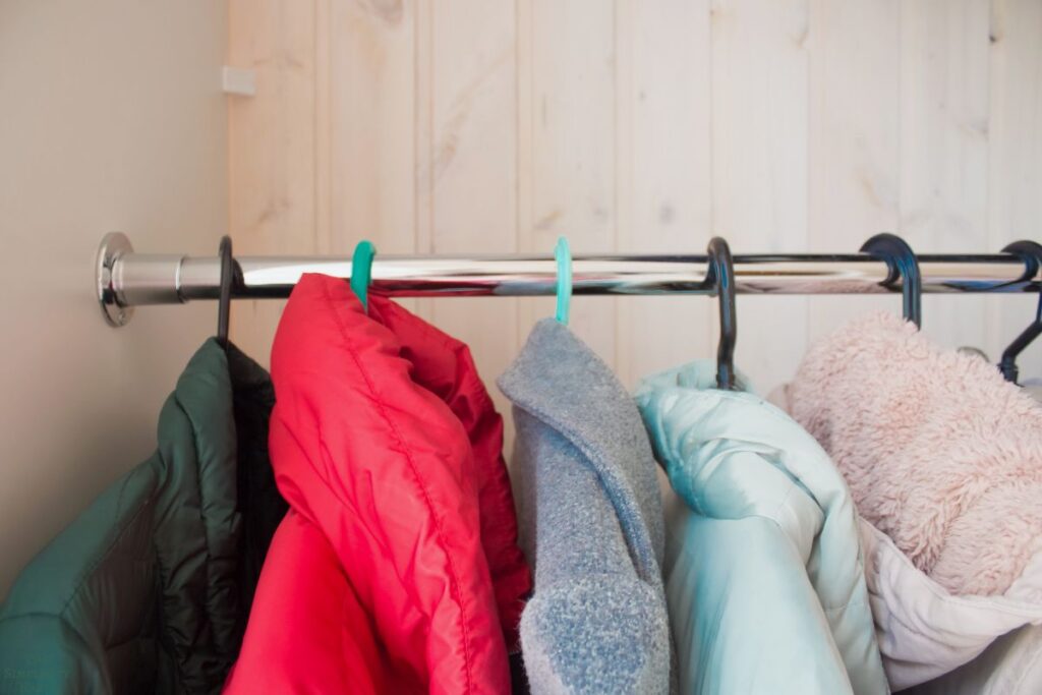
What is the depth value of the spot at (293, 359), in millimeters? Depth: 497 millimeters.
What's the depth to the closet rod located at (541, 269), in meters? The camera is 0.588 meters from the closet rod located at (541, 269).
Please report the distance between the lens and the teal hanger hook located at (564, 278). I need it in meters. I'd estimate 0.577 meters.
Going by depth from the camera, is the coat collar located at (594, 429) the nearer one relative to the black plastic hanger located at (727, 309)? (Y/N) Y
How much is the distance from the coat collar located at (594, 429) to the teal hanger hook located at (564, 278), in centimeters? Best guess: 14.3 centimeters.
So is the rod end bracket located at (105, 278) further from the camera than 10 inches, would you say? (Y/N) Y
